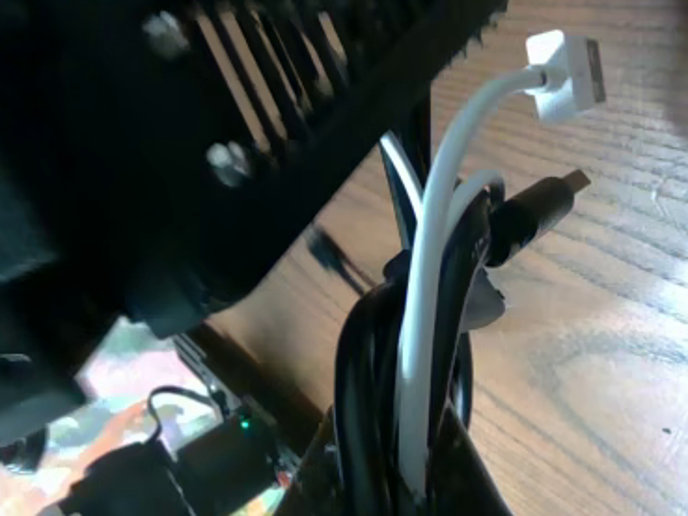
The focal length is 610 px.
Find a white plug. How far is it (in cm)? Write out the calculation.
Location: (567, 51)
Opposite edges: (558, 29), (571, 118)
Span in the image = √((571 - 558)² + (118 - 29)²) = 90 px
True span ≈ 2.2 cm
Depth = focal length × true span / span in the image = 610 × 2.2 / 90 = 14.9 cm
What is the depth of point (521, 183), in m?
0.200
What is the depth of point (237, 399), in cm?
48.9
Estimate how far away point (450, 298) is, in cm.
8.9
